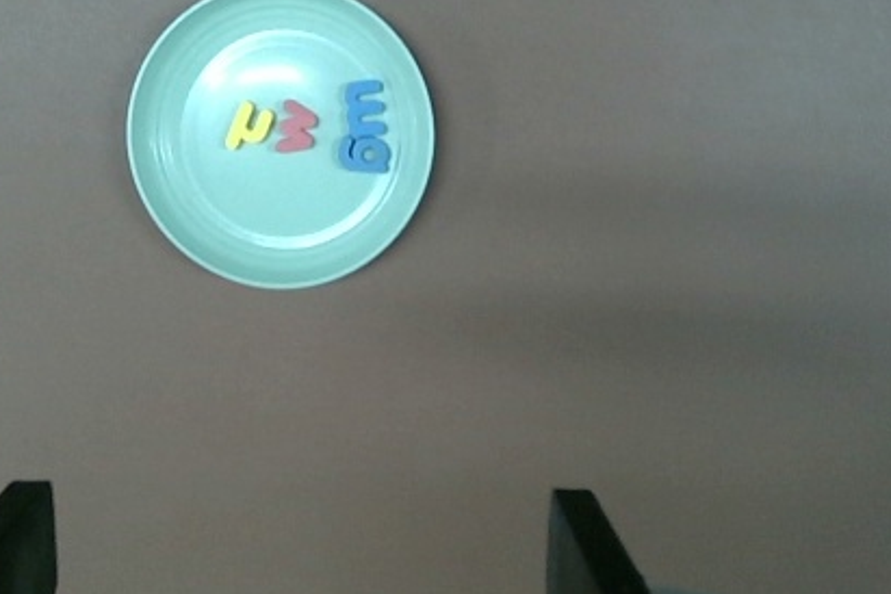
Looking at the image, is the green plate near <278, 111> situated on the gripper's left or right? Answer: The green plate near <278, 111>? left.
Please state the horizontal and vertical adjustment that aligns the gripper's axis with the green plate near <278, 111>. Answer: It's 42 mm left and 95 mm up.
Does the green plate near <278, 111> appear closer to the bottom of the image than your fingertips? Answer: No.
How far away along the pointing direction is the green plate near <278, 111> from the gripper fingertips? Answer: 409 mm ahead.
